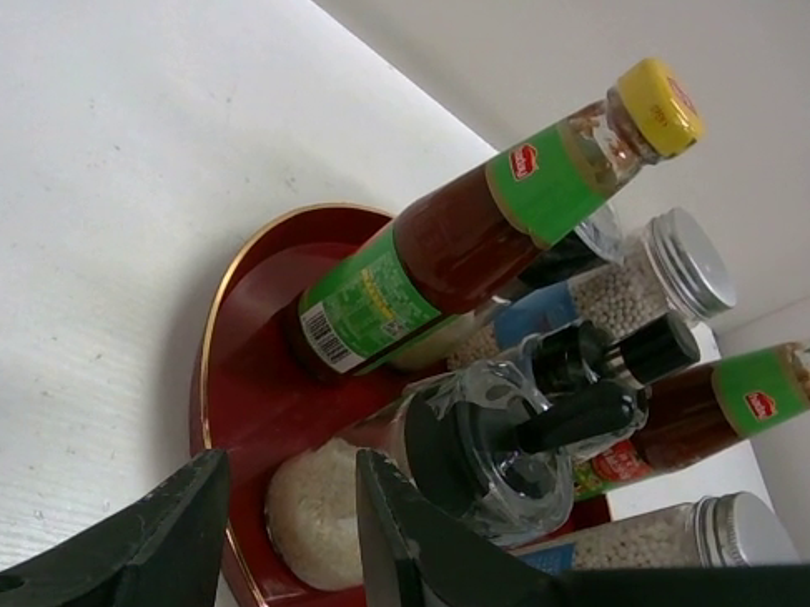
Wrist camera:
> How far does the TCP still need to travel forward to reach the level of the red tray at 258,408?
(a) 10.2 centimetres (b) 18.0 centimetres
(a)
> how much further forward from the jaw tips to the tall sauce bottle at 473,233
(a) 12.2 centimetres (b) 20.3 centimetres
(a)
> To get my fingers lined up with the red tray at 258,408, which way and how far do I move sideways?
1.9 centimetres to the left
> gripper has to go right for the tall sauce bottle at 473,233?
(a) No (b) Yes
(b)
